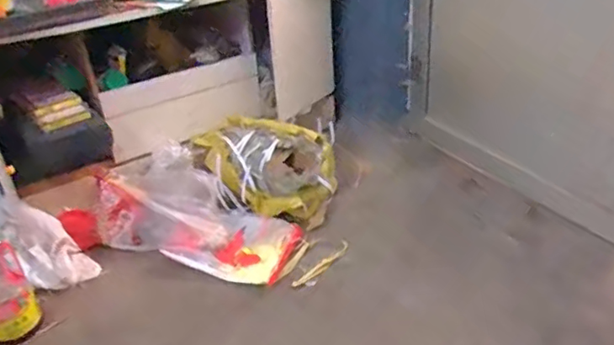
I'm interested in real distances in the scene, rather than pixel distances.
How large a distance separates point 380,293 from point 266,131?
577 millimetres

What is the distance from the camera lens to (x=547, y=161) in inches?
53.65

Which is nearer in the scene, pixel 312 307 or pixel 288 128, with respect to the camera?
pixel 312 307

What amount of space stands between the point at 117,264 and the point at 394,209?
0.702 m

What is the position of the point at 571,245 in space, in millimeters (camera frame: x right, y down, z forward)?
(600, 165, 1315)

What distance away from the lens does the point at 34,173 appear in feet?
4.802

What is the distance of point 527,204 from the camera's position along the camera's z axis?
138.0cm

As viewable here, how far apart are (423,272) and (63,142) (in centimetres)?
92.3

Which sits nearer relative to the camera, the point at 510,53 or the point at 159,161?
the point at 510,53

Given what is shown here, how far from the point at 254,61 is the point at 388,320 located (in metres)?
0.848

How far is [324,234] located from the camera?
1.486m

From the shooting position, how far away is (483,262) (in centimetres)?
127.0

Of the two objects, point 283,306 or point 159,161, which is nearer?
point 283,306

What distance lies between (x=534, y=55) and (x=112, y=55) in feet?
3.464

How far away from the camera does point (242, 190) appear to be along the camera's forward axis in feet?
4.990

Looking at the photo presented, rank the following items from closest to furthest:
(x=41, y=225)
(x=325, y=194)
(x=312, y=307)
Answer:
1. (x=312, y=307)
2. (x=41, y=225)
3. (x=325, y=194)

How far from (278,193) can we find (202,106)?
367 mm

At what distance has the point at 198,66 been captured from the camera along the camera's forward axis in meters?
1.640

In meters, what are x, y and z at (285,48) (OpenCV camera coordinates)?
(-0.062, -0.360, 1.679)

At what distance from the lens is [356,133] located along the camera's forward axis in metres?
2.029

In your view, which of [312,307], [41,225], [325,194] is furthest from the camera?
[325,194]

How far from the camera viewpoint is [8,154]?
1.399 m

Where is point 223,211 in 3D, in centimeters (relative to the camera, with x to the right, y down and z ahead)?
(-21.5, 10.0, 148.6)
